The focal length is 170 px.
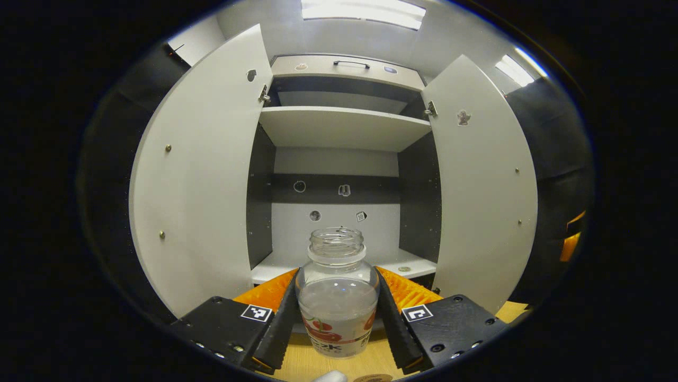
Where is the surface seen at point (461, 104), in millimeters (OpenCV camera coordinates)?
(267, -229, 260)

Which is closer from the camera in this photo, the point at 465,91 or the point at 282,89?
the point at 465,91

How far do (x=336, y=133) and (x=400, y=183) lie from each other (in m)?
0.326

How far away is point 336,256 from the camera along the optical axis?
0.342ft

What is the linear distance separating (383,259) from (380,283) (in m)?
0.427

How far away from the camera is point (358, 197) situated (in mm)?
607

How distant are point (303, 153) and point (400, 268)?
525 mm

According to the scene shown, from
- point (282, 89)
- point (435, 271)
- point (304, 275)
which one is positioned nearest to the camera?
point (304, 275)

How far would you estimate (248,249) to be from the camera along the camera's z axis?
1.036 ft

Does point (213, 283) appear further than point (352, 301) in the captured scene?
Yes

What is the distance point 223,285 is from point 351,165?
22.05 inches

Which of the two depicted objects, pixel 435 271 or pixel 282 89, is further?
pixel 282 89

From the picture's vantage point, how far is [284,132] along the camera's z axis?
457 mm

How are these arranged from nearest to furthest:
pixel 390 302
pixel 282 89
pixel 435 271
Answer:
pixel 390 302, pixel 435 271, pixel 282 89

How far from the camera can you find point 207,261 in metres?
0.154

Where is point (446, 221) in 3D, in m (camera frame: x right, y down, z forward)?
(0.248, 0.074, 0.353)

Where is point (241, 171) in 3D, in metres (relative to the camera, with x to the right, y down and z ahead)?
(-0.189, -0.048, 0.279)

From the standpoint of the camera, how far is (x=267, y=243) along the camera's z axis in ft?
1.603

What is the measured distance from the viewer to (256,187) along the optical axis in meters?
0.393

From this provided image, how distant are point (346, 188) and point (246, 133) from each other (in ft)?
1.314

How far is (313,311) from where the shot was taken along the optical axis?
8.6cm

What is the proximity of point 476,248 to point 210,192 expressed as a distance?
46.3 cm

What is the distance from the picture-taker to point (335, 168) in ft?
1.980
